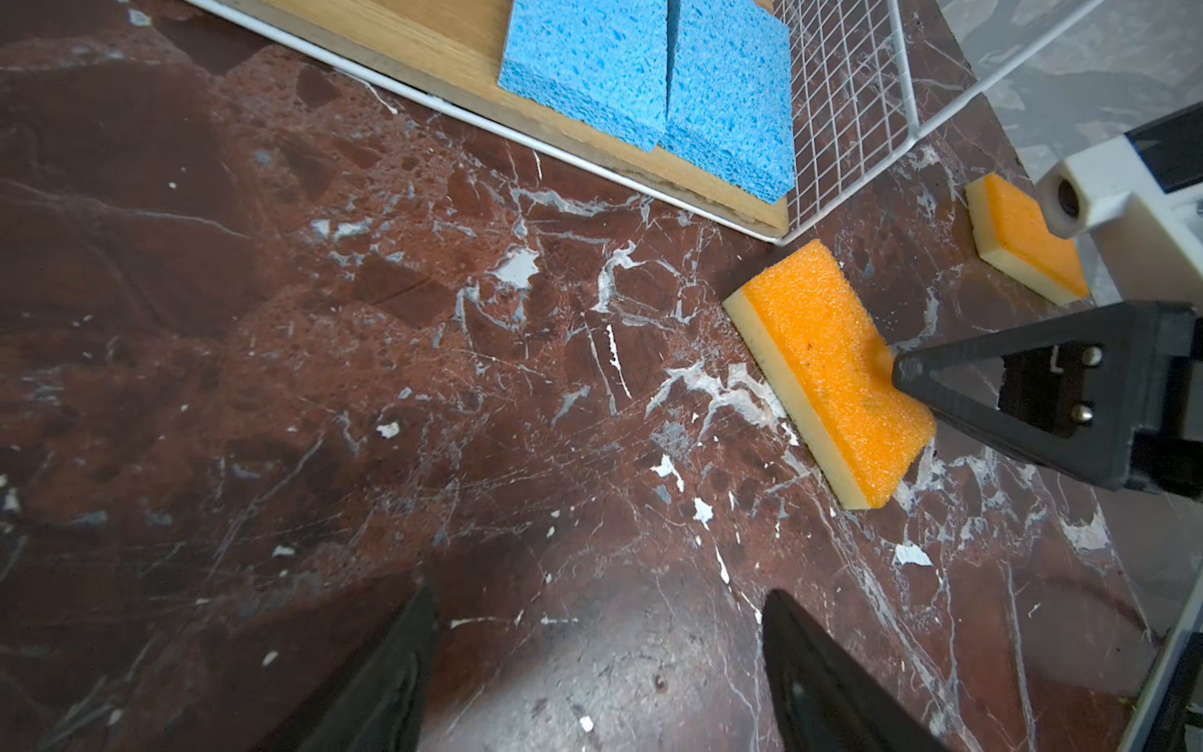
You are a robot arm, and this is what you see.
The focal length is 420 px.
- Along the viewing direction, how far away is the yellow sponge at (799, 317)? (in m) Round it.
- 0.21m
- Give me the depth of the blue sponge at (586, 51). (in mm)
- 189mm
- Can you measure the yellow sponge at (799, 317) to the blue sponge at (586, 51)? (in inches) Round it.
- 6in
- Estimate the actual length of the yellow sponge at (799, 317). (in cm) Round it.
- 12cm
